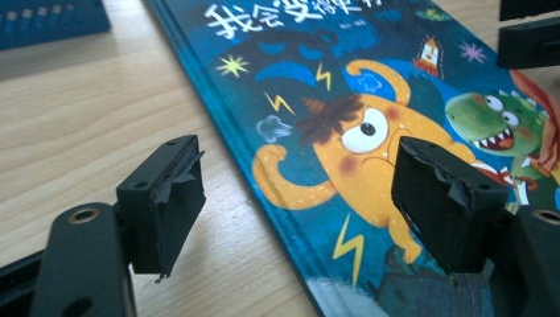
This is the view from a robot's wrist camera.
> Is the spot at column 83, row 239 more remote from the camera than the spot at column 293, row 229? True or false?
false
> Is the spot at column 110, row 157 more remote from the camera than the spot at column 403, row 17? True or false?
false
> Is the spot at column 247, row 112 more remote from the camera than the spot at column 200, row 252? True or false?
true
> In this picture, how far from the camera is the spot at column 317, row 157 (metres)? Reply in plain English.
It's 0.136 m away.
